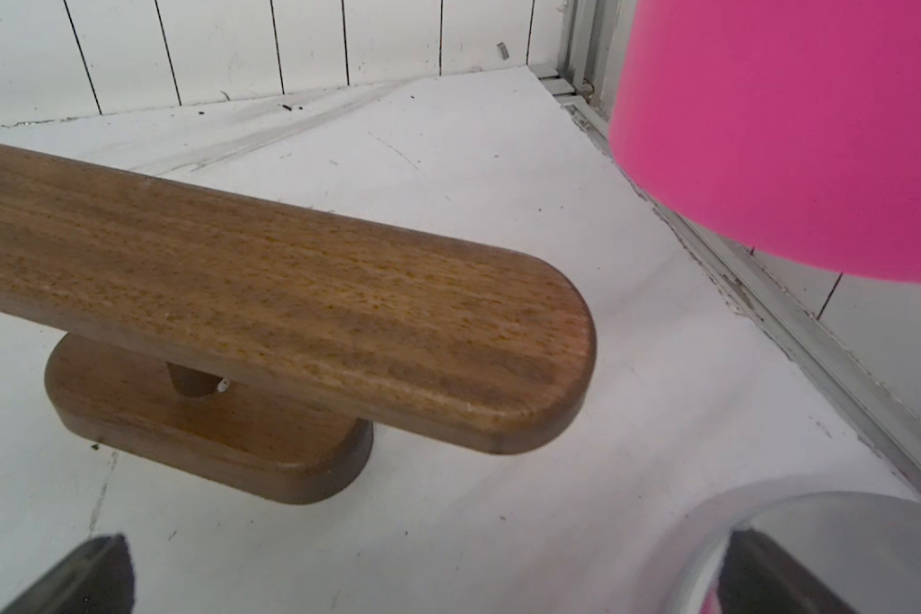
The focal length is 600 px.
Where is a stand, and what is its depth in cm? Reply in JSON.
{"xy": [196, 285], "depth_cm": 17.0}
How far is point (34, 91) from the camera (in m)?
0.422
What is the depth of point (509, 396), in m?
0.146
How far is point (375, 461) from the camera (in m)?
0.220
